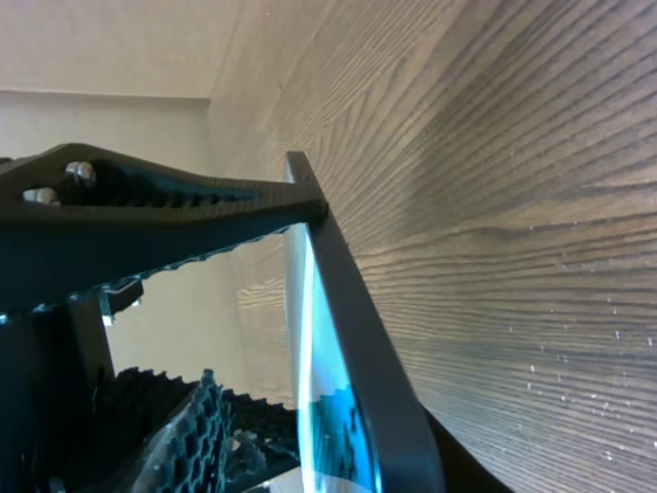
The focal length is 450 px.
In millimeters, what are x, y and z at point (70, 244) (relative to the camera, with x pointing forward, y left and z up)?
(85, 50, 0)

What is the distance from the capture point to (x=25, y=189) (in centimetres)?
9.3

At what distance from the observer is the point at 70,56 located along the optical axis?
2.241 ft

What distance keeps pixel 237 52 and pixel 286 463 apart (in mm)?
631

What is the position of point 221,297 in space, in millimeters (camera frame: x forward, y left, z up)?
(870, 212, -101)

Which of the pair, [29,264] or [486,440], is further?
[486,440]

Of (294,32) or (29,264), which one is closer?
(29,264)

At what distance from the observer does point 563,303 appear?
0.216 m

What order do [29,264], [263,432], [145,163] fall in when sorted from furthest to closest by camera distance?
1. [263,432]
2. [145,163]
3. [29,264]

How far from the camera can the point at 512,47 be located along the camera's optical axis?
22.1 centimetres

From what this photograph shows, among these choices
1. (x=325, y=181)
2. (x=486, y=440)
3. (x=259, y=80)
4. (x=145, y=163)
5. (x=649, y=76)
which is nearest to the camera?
(x=145, y=163)

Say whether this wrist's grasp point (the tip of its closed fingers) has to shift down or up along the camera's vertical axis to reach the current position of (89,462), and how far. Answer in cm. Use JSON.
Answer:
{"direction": "down", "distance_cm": 3.0}

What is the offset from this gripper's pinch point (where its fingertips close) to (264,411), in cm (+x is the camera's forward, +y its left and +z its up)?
(5.6, 1.8, -2.2)

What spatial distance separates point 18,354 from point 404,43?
10.99 inches

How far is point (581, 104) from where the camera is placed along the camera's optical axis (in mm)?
194

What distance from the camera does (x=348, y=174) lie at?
39.0 cm

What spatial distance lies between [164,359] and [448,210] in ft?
2.317

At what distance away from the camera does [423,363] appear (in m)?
0.324

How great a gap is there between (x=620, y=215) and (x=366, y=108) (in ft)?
0.690

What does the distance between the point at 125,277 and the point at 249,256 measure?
0.651 metres

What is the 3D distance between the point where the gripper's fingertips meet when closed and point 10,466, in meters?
0.074

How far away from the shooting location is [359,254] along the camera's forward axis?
0.391 meters

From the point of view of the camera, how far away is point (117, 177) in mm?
117

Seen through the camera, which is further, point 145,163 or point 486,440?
point 486,440

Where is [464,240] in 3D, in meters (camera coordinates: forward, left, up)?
(0.271, -0.082, 0.004)

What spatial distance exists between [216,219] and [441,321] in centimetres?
23.3

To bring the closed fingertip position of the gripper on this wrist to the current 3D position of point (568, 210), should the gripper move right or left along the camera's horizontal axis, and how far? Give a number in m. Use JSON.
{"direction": "right", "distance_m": 0.113}
